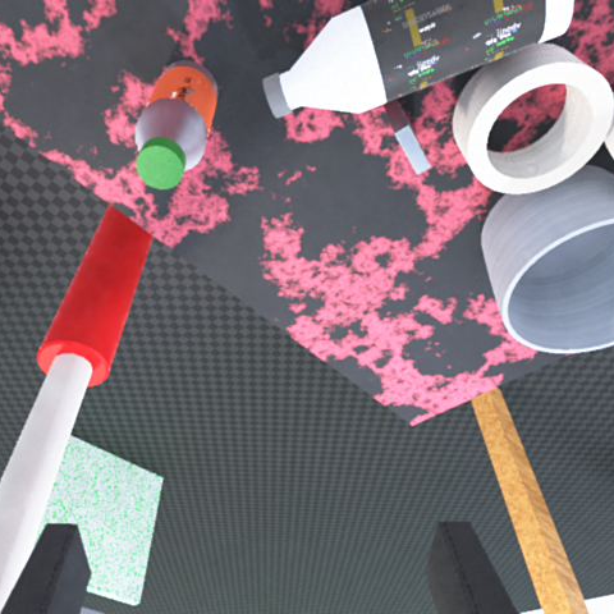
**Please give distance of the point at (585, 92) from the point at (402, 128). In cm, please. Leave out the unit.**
13.1

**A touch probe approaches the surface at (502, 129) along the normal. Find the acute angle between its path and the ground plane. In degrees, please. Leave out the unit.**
90

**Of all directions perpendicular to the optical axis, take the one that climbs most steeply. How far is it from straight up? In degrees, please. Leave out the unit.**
47

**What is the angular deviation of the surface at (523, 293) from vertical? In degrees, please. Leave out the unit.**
7

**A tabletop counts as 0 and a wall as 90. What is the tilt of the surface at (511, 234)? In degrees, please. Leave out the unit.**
84

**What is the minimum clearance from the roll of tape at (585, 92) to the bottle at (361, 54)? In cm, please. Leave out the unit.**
1.4

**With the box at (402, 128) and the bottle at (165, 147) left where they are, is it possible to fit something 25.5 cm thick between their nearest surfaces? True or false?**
False.

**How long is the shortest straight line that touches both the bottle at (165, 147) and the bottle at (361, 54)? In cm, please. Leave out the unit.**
4.2

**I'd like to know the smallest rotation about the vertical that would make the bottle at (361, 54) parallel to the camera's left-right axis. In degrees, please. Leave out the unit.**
19

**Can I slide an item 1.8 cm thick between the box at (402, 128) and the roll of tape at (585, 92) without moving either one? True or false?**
True.

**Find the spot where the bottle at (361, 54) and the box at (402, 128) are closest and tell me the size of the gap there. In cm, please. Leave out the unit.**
1.5

